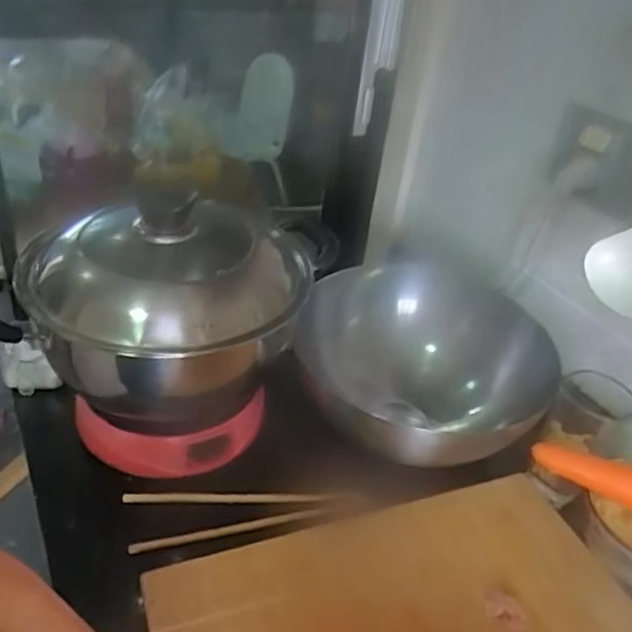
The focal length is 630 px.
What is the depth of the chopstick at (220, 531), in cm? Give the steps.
Edge pixels: (127, 551), (336, 508)
Physical size: about 20.2 cm
Size in pixels = sqrt((336 - 127)^2 + (551 - 508)^2) = 213 px
Distance from the camera = focal length * physical size / size in pixels = 630 * 20.2 / 213 = 59.7 cm
